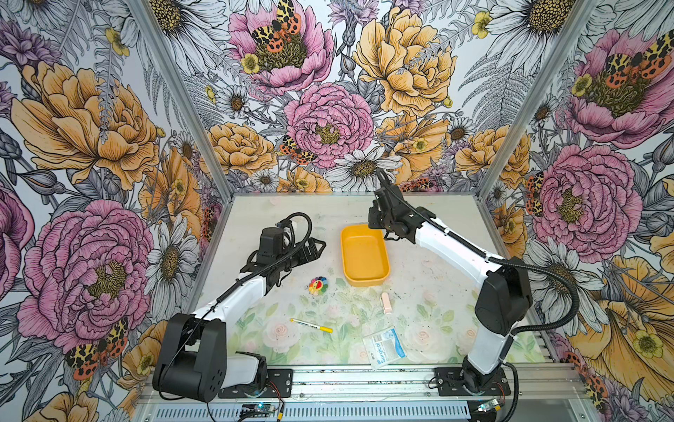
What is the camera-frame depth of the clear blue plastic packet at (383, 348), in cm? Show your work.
Opposite edges: (366, 354), (400, 341)
Actual size ~ 11.0 cm
Size in pixels = sqrt((400 - 366)**2 + (354 - 341)**2) = 36 px
Focal length ~ 270 px
Distance from the camera = focal length * actual size / size in pixels = 270 * 11.0 / 36 = 82.5 cm
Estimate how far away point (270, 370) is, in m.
0.774
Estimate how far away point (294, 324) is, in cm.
86.2
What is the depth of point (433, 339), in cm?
84.0
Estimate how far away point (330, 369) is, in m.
0.789
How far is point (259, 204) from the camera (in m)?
1.211
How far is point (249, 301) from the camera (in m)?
0.572
